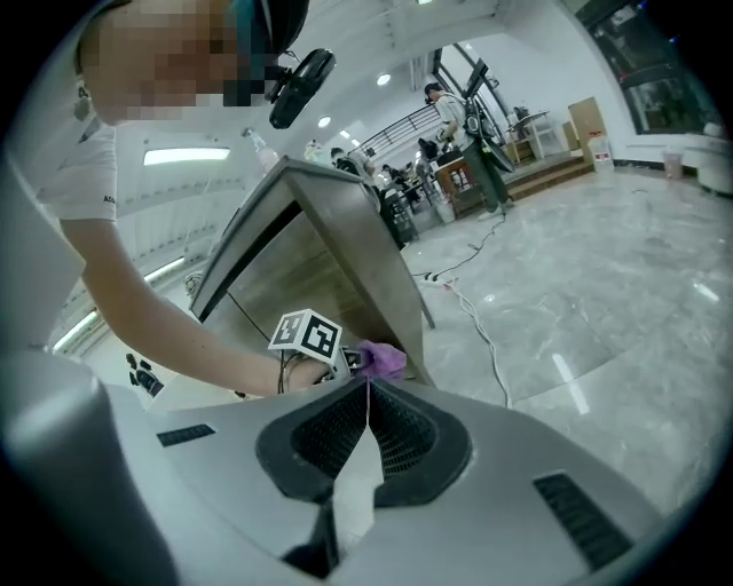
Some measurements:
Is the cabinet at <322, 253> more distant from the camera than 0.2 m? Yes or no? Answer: Yes.
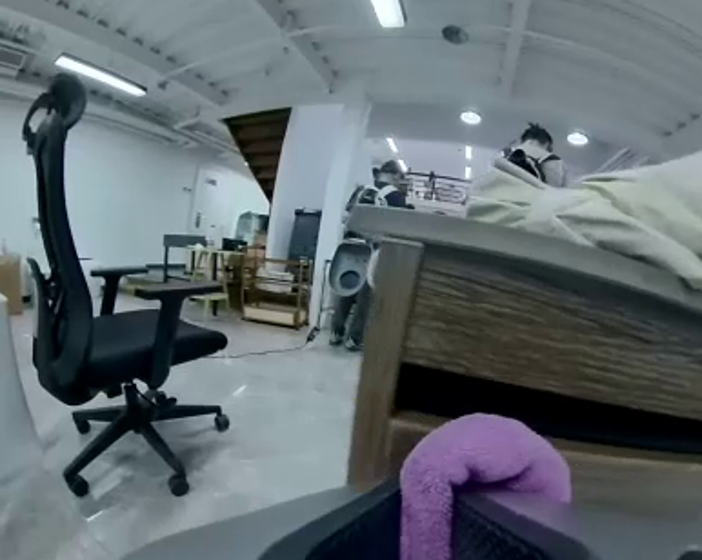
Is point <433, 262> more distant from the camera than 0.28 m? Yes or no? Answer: No.
